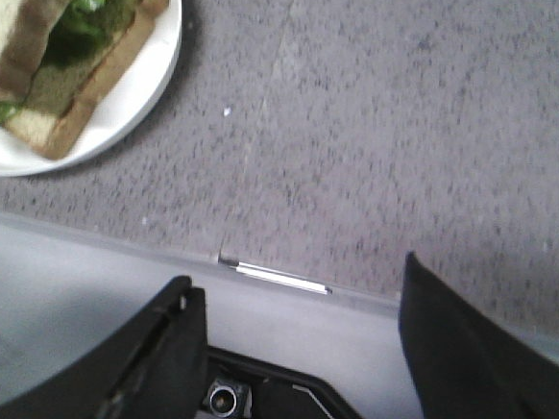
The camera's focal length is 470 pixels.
Determine whether the plate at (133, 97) is within 9 cm of the end-effector fingertips. Write 1 for yes and 0 for no.
0
